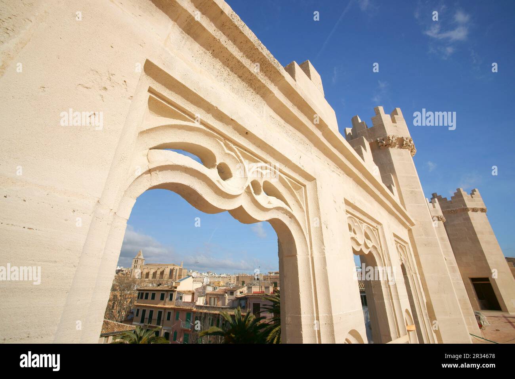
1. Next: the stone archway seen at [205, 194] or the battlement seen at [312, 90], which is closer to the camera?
The stone archway.
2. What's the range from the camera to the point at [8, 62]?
Roughly 2.26 m.
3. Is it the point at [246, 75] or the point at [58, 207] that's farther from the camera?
The point at [246, 75].
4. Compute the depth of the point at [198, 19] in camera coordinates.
Roughly 3.01 m.
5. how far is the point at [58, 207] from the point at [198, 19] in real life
Roughly 2.26 m.
